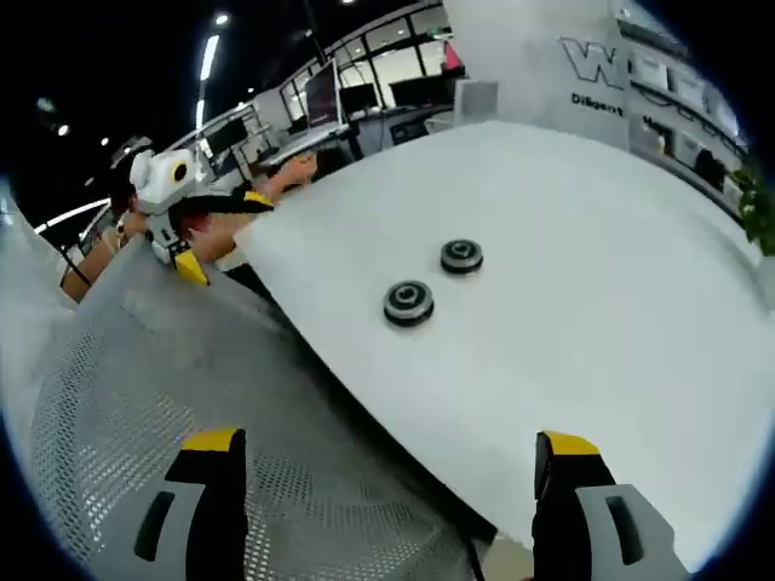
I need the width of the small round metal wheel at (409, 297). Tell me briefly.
Around 41mm, I'd say.
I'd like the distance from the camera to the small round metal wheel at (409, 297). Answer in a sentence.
That's 212mm.
